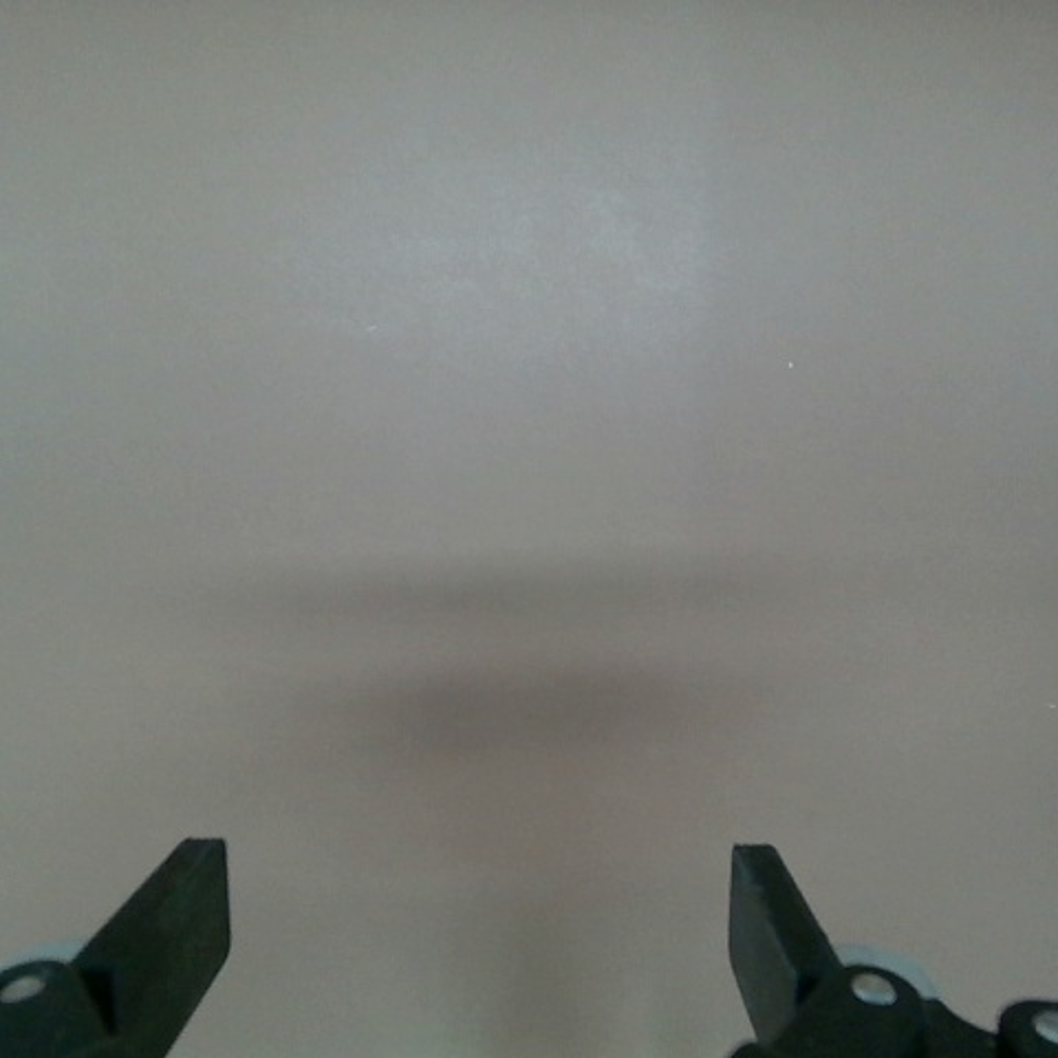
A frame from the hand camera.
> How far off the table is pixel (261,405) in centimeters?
0.0 cm
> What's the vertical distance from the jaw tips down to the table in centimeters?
41.6 cm
